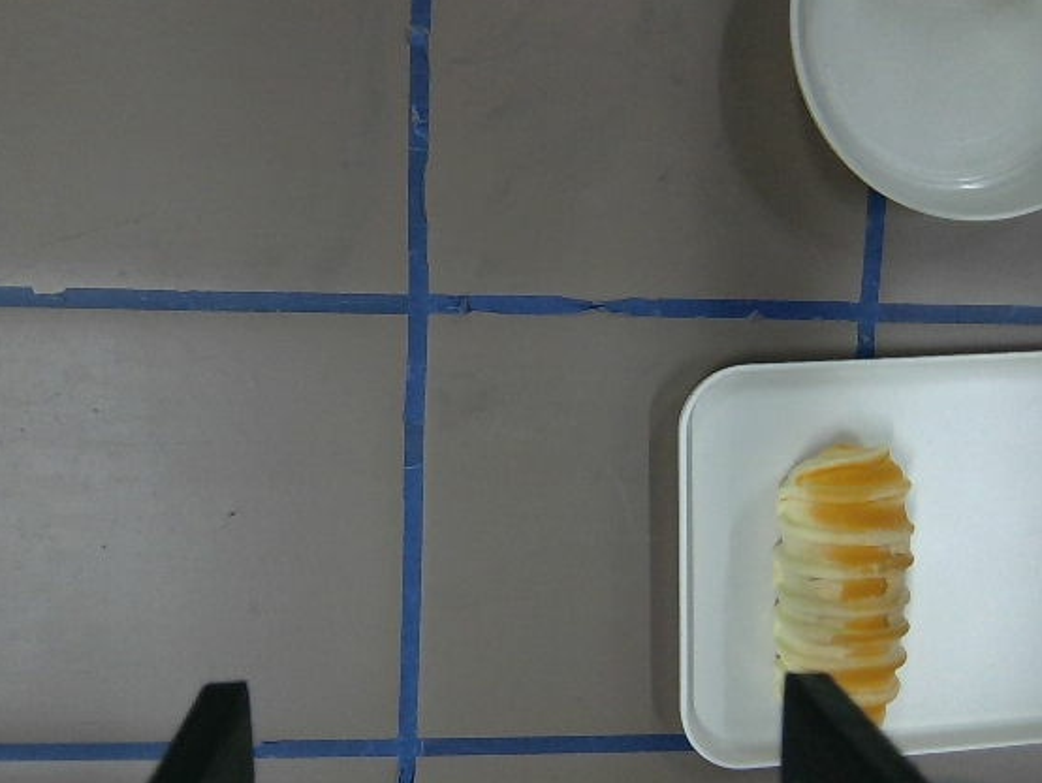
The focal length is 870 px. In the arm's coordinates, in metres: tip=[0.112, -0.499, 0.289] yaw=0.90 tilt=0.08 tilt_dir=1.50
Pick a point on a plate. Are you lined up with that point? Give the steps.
Plate: pixel (958, 418)
Going straight down, the gripper lands at: (434, 455)
Gap right in the image ~ 0.282 m
Gap up in the image ~ 0.010 m
Image right, in the arm's axes = (cos(yaw), sin(yaw)) = (cos(0.90), sin(0.90)) = (0.622, 0.783)
Image up, in the arm's axes = (-sin(yaw), cos(yaw)) = (-0.783, 0.622)
Move = gap right * image right + gap up * image up = 0.282 * (0.622, 0.783) + 0.010 * (-0.783, 0.622) = (0.168, 0.227) m
New position = tip + move = (0.112, -0.499) + (0.168, 0.227) = (0.280, -0.272) m
Distance to move = sqrt(0.168**2 + 0.227**2) = 0.282 m
Lined up (within 0.02 m)? 0.282 >= 0.02, so no
